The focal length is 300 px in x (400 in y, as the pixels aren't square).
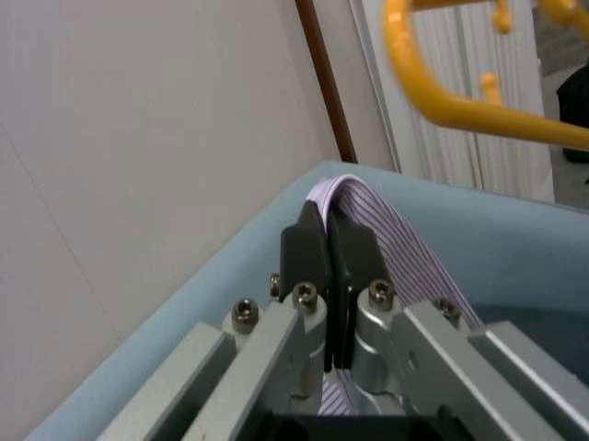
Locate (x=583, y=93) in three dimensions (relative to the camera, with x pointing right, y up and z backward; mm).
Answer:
(1397, 462, -1413)

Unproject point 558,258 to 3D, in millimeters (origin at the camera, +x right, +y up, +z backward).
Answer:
(491, -52, -541)

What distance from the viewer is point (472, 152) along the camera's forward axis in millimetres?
1123

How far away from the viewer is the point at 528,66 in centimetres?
92.2

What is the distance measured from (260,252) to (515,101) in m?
0.933

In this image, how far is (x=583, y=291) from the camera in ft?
1.748

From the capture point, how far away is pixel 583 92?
55.68 inches

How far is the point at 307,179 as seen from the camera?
0.846m

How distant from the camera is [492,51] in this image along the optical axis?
0.947m

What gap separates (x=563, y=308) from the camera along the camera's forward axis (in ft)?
1.833

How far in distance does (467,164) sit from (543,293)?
0.668 m

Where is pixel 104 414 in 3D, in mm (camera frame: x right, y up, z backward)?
(-289, -224, -453)

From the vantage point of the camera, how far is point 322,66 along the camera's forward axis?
0.902 meters

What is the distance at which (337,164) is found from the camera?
35.16 inches
